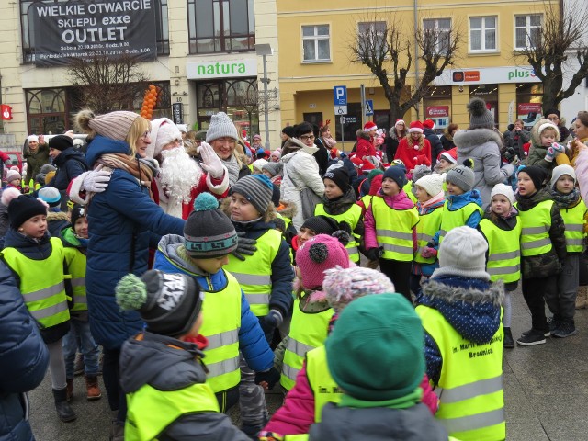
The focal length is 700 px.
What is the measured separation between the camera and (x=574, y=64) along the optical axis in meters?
33.0

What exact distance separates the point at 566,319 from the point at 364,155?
261 inches

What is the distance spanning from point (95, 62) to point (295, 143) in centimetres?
2483

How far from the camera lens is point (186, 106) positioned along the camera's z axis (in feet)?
113

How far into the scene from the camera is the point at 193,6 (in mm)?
34375

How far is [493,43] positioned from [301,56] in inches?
373

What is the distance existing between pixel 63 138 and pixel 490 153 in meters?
5.46

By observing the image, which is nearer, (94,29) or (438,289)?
(438,289)

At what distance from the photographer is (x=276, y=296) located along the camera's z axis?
4652mm

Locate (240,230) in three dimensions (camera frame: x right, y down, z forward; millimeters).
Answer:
(-364, 65, 4758)

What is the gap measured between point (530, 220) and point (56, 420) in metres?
4.48

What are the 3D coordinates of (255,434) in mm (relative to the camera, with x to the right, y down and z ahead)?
(-213, 1194, 3928)

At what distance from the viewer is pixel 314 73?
3500 centimetres

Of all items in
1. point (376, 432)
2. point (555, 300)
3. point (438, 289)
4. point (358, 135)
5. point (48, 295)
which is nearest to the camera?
point (376, 432)

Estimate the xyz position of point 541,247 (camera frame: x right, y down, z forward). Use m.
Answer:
(2.32, 0.25, 6.58)

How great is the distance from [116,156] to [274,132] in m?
30.3

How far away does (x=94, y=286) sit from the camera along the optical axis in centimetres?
444

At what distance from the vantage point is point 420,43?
32.3m

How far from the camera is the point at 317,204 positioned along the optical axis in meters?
7.45

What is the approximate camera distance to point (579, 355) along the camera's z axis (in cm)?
643

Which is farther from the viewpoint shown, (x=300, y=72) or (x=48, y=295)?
(x=300, y=72)

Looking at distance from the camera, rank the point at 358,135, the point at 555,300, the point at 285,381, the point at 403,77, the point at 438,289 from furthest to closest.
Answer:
the point at 403,77, the point at 358,135, the point at 555,300, the point at 285,381, the point at 438,289
